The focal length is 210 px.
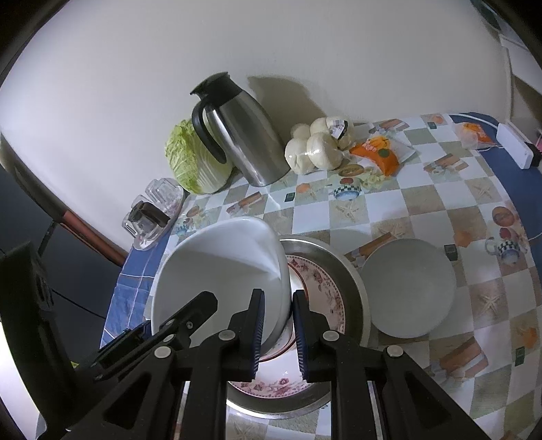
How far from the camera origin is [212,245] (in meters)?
0.18

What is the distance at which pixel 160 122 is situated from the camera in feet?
1.76

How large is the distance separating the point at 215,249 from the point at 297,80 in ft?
1.45

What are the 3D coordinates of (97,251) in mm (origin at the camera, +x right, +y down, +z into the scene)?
(-1302, 199, 1173)

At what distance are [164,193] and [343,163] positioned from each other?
1.857ft

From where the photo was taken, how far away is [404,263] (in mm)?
214

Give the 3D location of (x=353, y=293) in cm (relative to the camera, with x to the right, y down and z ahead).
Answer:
(8.8, 7.7, 20.2)

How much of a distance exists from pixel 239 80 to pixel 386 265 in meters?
0.50

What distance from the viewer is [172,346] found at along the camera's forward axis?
0.273ft

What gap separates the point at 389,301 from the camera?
20.5 cm

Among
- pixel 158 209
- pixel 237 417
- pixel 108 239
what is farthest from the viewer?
pixel 108 239

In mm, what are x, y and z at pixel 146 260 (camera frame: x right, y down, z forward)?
(-390, 118, 565)

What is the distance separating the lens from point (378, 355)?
0.207 ft

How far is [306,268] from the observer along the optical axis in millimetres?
254

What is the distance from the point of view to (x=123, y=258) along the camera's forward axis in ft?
4.49

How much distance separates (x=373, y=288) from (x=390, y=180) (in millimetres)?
216

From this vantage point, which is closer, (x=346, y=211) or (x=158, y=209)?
(x=346, y=211)

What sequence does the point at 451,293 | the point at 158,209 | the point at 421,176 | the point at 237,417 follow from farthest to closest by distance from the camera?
the point at 158,209 > the point at 421,176 > the point at 237,417 > the point at 451,293

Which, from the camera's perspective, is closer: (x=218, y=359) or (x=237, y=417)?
(x=218, y=359)

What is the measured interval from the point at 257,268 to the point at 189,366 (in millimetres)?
120

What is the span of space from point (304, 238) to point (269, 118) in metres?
0.30

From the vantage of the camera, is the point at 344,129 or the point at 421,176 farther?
the point at 344,129

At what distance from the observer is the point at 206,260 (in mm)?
183
